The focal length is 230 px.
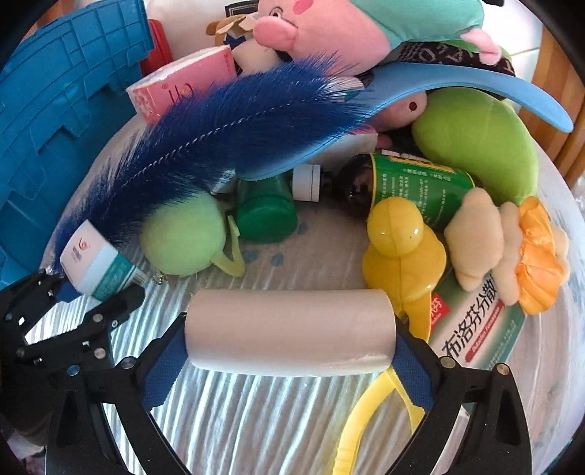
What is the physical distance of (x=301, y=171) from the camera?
13.8 cm

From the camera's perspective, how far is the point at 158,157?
10.2cm

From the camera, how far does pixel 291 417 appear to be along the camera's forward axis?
9.6 cm

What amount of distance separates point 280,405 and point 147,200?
140 mm

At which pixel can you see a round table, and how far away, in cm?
[256, 420], 9.6 cm

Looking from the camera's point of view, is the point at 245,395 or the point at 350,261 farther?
the point at 350,261

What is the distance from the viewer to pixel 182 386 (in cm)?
10.6

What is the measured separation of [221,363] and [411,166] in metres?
0.151

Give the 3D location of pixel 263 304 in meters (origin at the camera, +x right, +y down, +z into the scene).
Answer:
(-0.011, 0.025, 0.096)

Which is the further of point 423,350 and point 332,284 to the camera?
point 332,284

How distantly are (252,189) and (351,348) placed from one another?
0.103 meters

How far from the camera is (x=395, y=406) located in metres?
0.092

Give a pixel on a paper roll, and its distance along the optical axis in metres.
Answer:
[289,330], 0.087 metres

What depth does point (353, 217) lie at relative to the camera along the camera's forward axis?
0.498 ft

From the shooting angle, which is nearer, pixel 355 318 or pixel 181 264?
pixel 355 318

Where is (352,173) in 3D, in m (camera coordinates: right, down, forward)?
(0.039, -0.046, 0.130)

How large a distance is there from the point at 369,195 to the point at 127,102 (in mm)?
458

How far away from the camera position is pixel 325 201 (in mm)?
160

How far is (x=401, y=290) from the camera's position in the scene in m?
0.101
